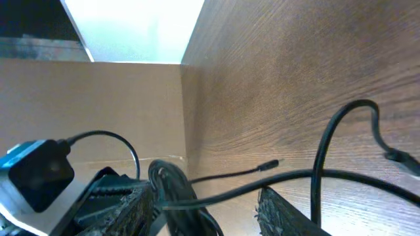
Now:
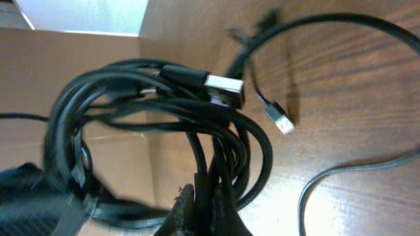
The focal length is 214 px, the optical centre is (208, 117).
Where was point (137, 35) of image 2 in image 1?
[179, 62]
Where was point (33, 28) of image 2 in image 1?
[92, 60]
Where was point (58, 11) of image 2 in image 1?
[114, 45]
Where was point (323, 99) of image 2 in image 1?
[411, 125]
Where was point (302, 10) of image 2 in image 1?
[377, 31]
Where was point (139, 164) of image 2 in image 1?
hidden
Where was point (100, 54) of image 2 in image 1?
[146, 81]
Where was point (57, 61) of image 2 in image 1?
[109, 88]
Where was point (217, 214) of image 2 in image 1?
on the gripper
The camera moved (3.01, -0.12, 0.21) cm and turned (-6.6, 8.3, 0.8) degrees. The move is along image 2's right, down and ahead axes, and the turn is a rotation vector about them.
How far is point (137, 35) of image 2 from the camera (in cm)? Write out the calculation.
Match in image 1: (179, 62)
Lens distortion: small
With the camera's turn undone = (179, 62) rotated by (6.6, -8.3, -0.8) degrees = (144, 33)
Parallax in x = 144 - 137 = 7 px, too small to triangulate
Depth ≈ 87.1 cm
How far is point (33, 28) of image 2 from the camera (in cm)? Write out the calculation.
Match in image 1: (92, 60)
Lens distortion: small
With the camera's turn undone = (92, 60) rotated by (6.6, -8.3, -0.8) degrees = (41, 27)
Parallax in x = 41 - 33 = 8 px, too small to triangulate
Depth ≈ 73.2 cm
